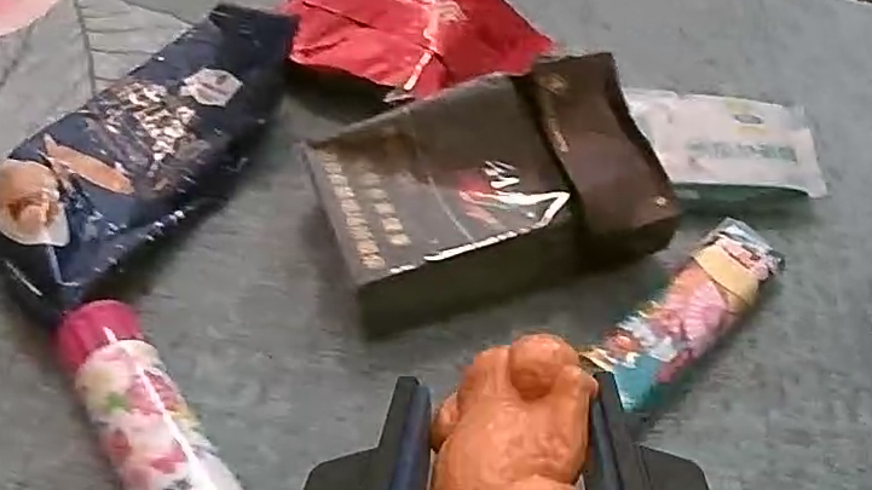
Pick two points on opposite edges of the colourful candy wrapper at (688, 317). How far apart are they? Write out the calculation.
Real span ≈ 2.1 cm
Endpoints: (662, 288), (716, 348)
Apparent span = √((716 − 662)² + (348 − 288)²) = 81 px
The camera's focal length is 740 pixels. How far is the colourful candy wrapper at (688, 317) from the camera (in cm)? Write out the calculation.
Depth = focal length × real span ÷ apparent span = 740 × 2.1 ÷ 81 = 19.2 cm
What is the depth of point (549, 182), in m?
0.191
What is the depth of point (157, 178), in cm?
20.4
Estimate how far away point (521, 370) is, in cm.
11.0
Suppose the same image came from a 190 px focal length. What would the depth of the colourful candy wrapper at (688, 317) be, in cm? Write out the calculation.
Depth = focal length × real span ÷ apparent span = 190 × 2.1 ÷ 81 = 4.9 cm
